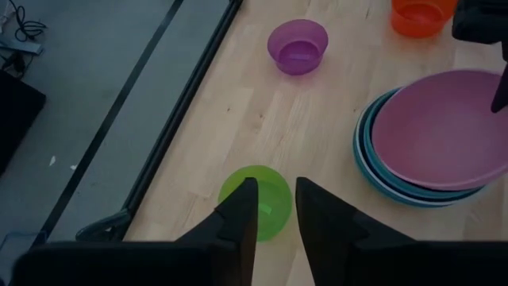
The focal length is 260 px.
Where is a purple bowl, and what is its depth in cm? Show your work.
Position in the image: (298, 38)
Edge pixels: (274, 58), (326, 32)
Apparent span = √((326 - 274)² + (58 - 32)²) = 58 px
True span ≈ 11.7 cm
Distance = focal length × true span / apparent span = 260 × 11.7 / 58 = 52.4 cm
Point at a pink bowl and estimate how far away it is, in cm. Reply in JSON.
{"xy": [440, 135], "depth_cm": 33.1}
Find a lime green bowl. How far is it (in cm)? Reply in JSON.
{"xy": [275, 197], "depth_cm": 44.1}
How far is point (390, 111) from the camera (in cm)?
34.4
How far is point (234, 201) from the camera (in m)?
0.081
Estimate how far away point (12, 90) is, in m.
1.498
